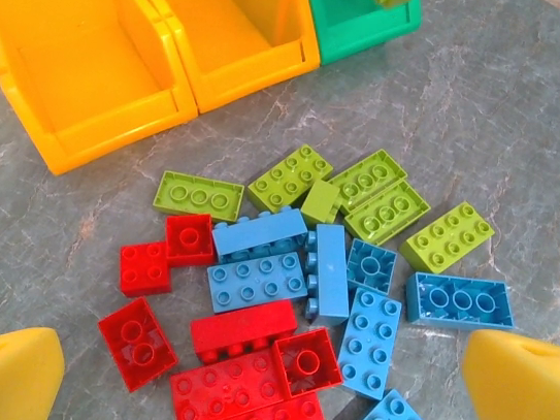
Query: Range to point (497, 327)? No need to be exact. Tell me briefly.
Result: Looking through the camera, point (497, 327) is about 0.28 meters away.
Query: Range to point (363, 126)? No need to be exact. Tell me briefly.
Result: Looking through the camera, point (363, 126) is about 0.37 meters away.
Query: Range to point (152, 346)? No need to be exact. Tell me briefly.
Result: Looking through the camera, point (152, 346) is about 0.24 meters away.
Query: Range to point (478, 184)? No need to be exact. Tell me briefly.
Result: Looking through the camera, point (478, 184) is about 0.36 meters away.
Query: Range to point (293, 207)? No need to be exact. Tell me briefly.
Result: Looking through the camera, point (293, 207) is about 0.32 meters away.
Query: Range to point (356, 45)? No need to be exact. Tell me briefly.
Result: Looking through the camera, point (356, 45) is about 0.37 meters away.
